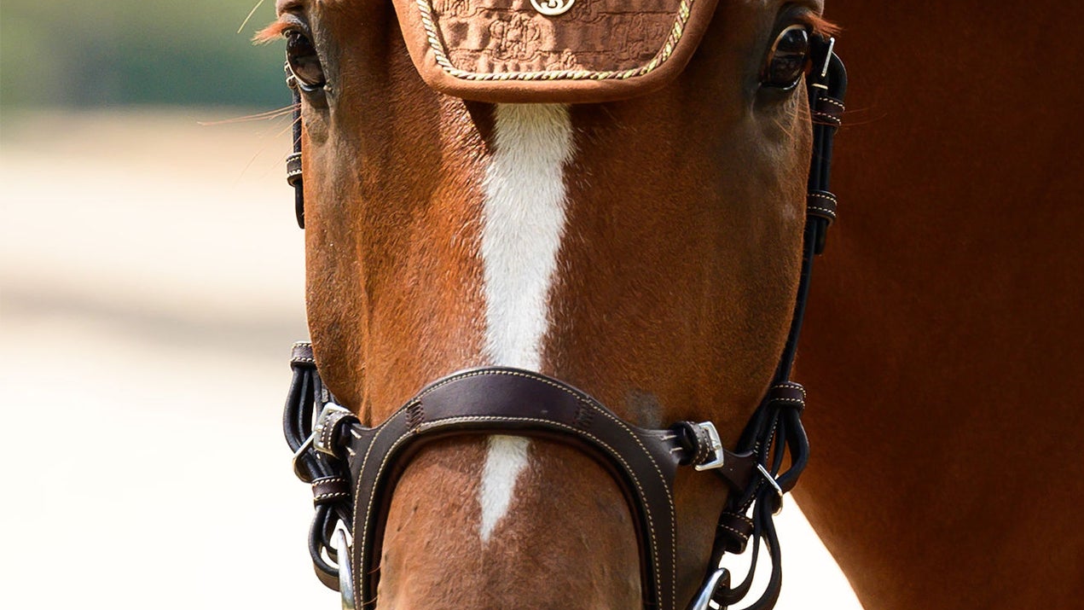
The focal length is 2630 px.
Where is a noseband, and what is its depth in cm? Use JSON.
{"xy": [595, 432], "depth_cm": 105.0}
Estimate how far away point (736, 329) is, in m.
1.117
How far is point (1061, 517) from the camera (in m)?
1.357
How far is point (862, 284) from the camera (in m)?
1.304
